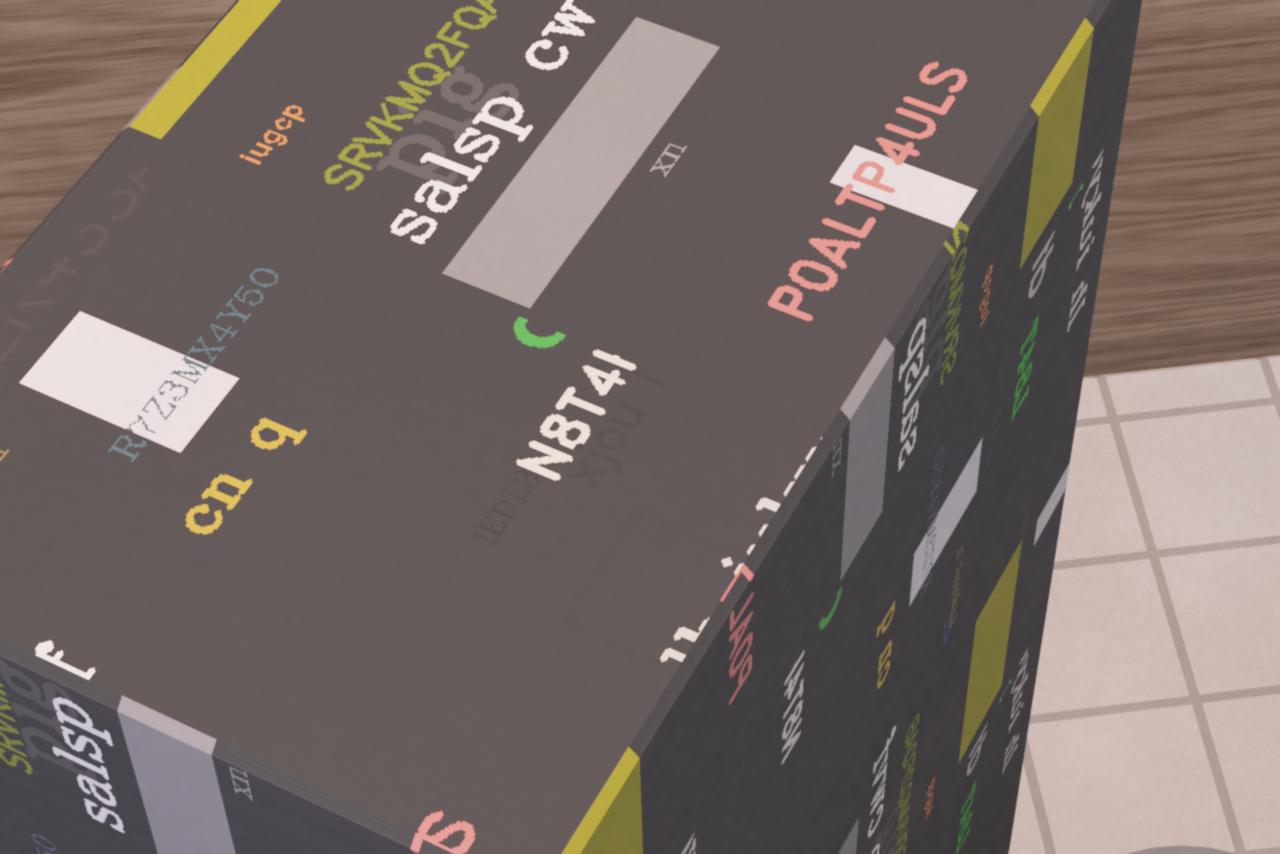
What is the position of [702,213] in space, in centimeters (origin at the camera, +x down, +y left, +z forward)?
(-1.6, -0.5, 22.2)

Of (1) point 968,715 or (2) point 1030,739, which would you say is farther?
(2) point 1030,739

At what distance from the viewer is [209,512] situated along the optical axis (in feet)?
0.673

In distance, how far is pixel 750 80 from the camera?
0.755ft

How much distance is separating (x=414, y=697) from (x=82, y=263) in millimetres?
47

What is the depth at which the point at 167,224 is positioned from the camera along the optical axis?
0.222m

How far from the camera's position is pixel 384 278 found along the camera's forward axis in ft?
0.716

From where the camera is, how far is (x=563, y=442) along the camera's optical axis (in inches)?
8.20

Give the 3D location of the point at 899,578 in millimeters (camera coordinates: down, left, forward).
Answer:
(12, -21, 244)

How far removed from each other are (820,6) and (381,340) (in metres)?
0.047

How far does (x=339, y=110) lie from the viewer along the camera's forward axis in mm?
229

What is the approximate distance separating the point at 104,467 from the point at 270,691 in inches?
0.90

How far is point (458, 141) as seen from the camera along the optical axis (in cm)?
22.7

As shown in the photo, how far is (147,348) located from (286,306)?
1.0cm

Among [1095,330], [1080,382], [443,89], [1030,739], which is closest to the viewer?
[443,89]

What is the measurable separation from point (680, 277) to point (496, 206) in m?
0.016

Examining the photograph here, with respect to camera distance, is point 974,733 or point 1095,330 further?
point 1095,330

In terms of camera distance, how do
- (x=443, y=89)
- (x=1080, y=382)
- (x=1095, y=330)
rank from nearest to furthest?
(x=443, y=89)
(x=1080, y=382)
(x=1095, y=330)

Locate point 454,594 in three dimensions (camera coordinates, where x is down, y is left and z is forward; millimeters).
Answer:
(11, 13, 200)

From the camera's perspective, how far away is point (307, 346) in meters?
0.214

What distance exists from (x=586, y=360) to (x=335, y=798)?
0.039 meters

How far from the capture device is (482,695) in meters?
0.195

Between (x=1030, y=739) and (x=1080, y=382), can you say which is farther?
(x=1030, y=739)
